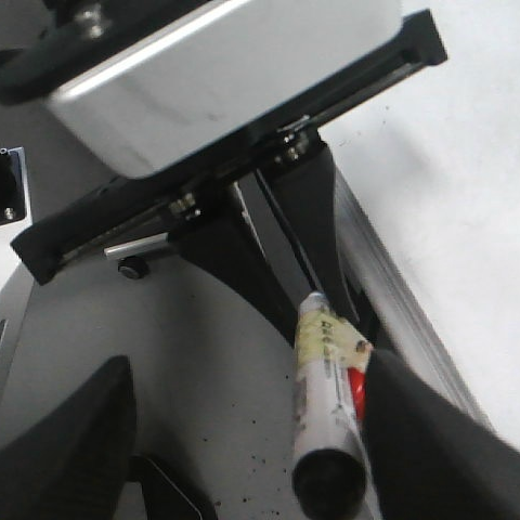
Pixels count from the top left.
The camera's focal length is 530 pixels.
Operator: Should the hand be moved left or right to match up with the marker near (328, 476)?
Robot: Right
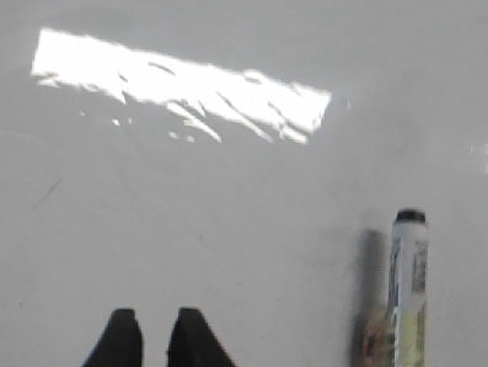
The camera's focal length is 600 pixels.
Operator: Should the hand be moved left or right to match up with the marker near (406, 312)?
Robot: Right
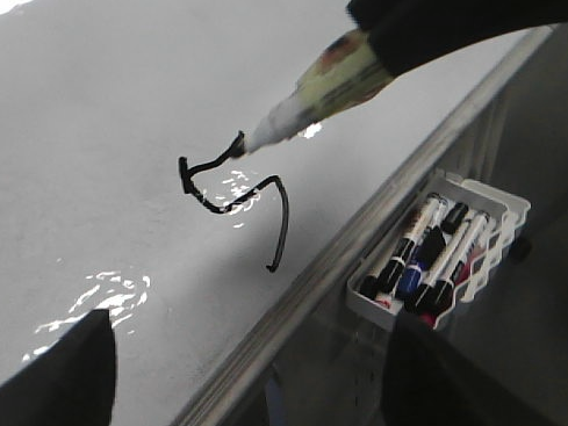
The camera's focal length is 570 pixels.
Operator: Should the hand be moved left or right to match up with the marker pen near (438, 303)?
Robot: Right
